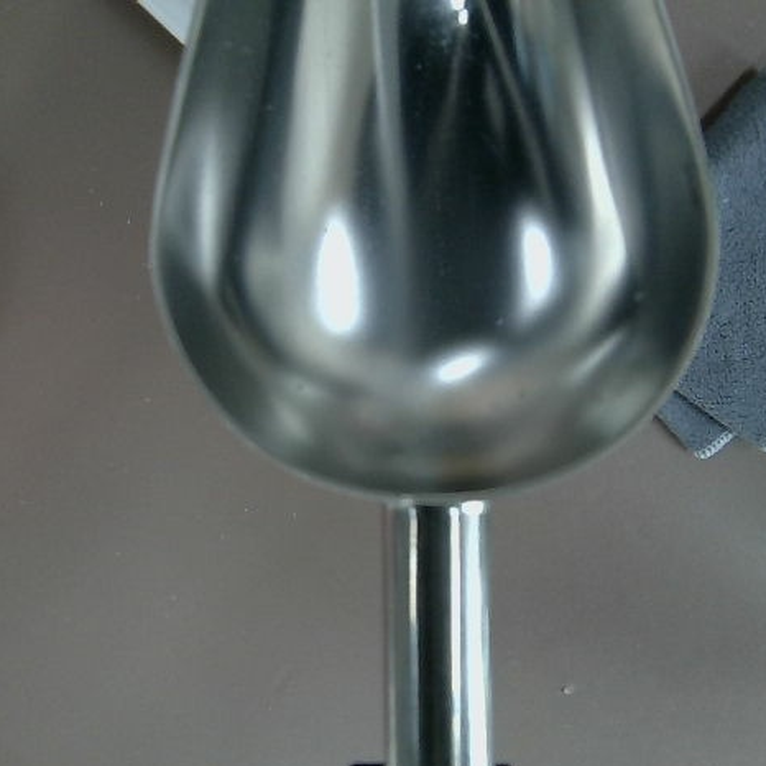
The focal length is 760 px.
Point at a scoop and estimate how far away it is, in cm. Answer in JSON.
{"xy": [429, 249], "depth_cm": 13.1}
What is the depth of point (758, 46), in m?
0.290
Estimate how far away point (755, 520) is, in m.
0.365
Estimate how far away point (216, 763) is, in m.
0.421
